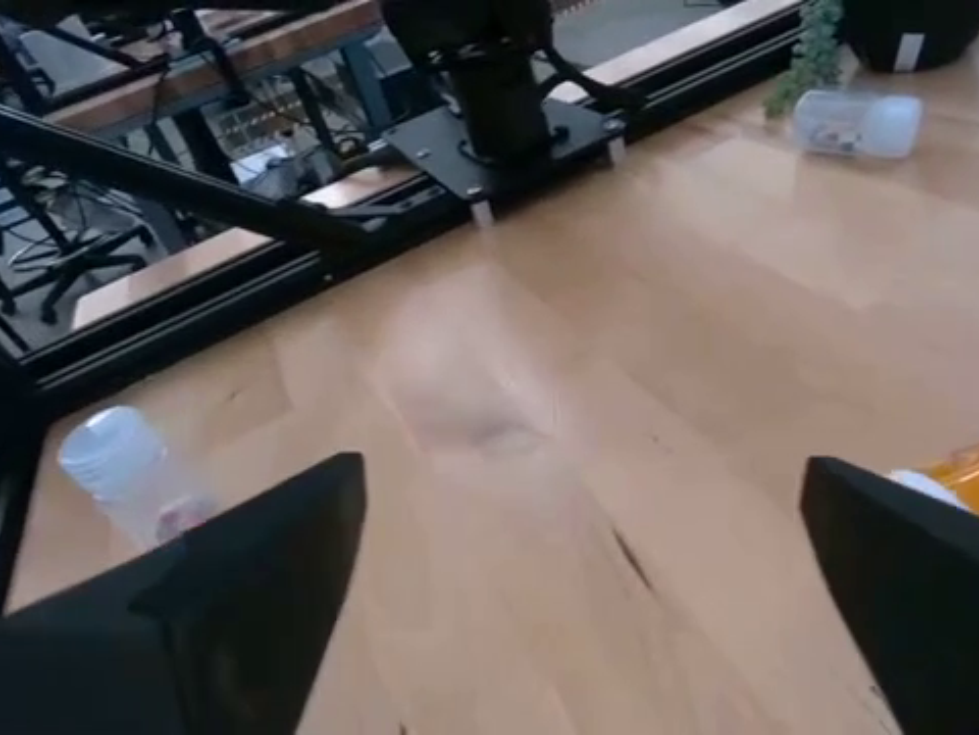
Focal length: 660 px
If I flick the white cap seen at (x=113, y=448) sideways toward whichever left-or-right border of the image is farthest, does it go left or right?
Right

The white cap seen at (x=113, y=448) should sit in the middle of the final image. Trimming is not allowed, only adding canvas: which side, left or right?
Left

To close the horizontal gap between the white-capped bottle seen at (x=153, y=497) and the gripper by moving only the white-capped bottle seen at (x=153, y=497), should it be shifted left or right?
Right

